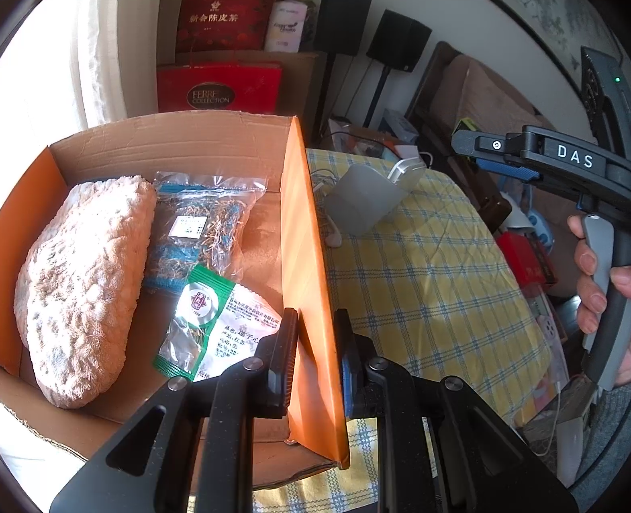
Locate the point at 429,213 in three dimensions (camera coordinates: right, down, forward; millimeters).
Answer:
(158, -59, 313)

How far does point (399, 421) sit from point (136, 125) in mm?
285

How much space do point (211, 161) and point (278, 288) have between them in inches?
5.60

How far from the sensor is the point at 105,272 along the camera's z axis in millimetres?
120

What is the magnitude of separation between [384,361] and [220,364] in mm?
112

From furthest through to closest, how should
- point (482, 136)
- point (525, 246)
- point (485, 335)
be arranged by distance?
point (525, 246) → point (485, 335) → point (482, 136)

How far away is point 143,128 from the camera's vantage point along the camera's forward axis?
0.569ft

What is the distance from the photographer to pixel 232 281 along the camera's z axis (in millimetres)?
174

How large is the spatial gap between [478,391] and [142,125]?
41.6 centimetres

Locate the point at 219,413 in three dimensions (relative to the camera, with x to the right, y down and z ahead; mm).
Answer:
(-26, 42, 53)

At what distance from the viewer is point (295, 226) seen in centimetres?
14.3

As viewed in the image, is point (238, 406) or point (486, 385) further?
point (486, 385)

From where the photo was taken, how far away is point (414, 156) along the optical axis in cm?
75.0

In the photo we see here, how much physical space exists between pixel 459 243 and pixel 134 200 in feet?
1.220

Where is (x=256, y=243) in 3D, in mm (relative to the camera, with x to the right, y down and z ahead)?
(-52, -12, 216)

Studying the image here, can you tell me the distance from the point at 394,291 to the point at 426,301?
0.038 metres

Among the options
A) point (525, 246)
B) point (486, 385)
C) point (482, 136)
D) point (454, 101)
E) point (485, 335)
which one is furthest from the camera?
point (454, 101)

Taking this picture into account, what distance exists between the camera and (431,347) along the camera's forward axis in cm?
19.7

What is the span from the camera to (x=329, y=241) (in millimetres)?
237

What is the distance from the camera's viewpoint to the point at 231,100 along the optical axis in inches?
18.56

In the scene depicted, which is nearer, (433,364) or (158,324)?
(158,324)

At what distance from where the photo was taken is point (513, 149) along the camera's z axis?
0.097m

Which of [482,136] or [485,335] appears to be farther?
[485,335]
